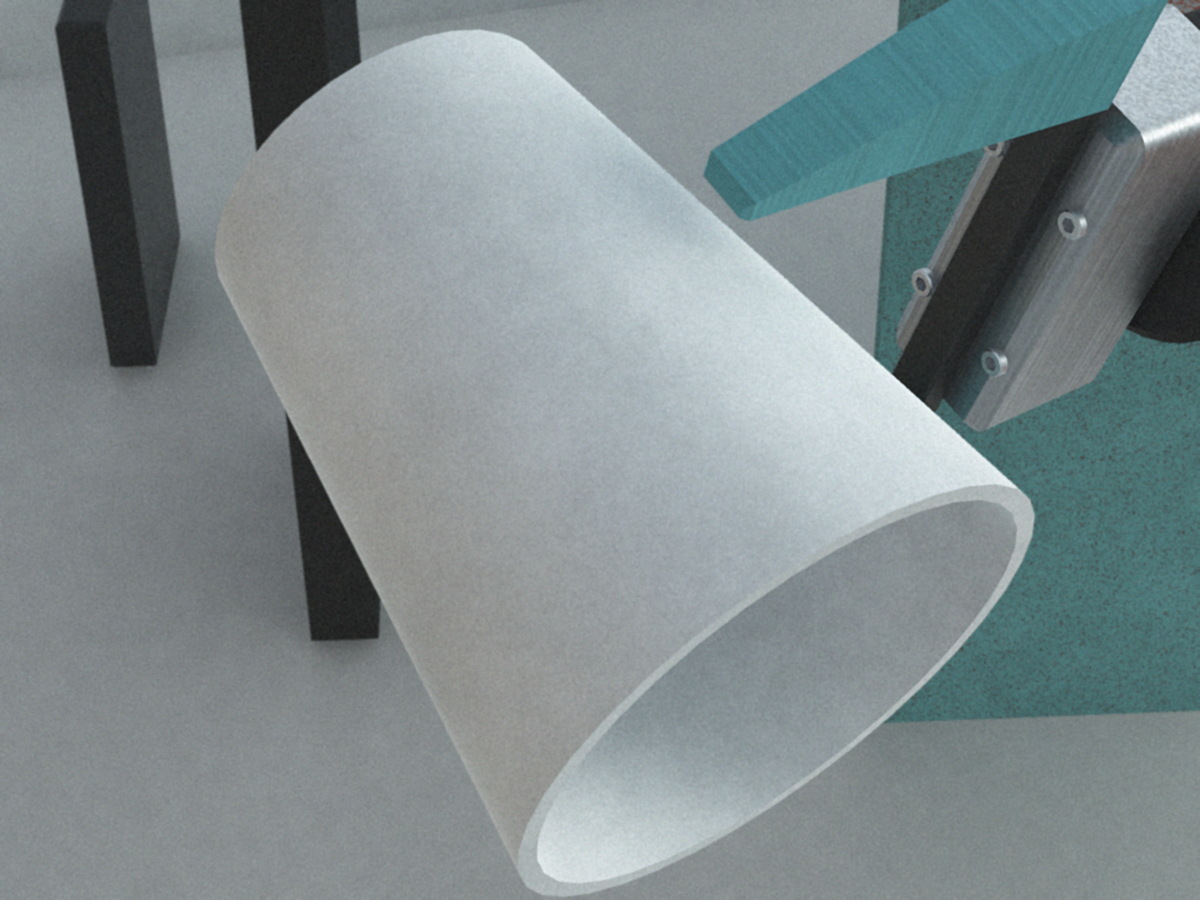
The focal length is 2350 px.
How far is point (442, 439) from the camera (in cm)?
30.7
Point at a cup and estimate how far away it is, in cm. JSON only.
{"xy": [598, 458], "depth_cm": 29.5}
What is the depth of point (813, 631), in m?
0.359
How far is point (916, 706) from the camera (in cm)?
187.2
